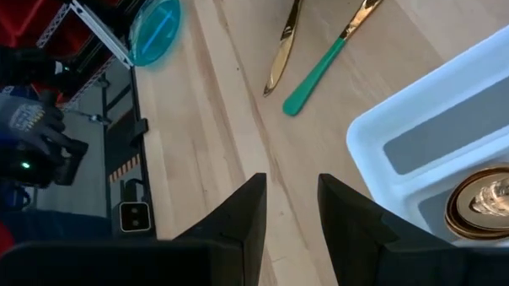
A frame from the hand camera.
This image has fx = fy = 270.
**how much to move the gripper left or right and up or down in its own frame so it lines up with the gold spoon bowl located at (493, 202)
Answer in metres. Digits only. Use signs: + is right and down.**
(0.136, 0.047)

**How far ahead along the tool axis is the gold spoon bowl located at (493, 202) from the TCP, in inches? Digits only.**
2.1

